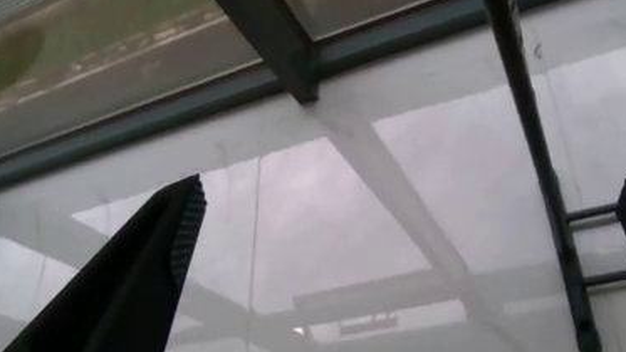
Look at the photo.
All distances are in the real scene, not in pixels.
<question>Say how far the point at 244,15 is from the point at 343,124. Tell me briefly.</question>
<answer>Estimated: 0.36 meters.</answer>
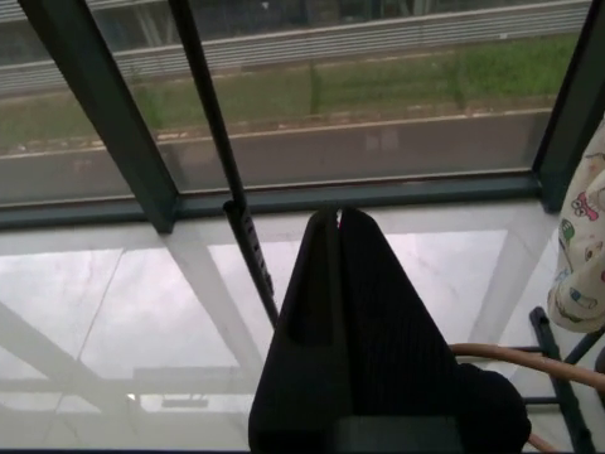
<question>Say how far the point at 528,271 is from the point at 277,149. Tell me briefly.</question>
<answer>Estimated: 0.90 meters.</answer>
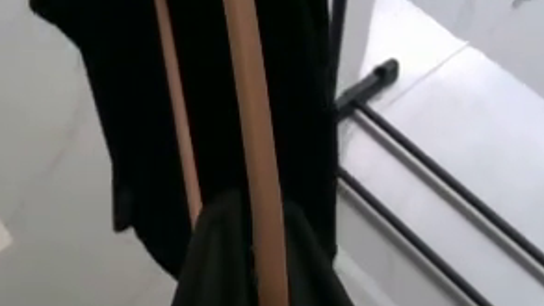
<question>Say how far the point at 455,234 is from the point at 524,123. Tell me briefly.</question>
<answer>Estimated: 0.27 meters.</answer>
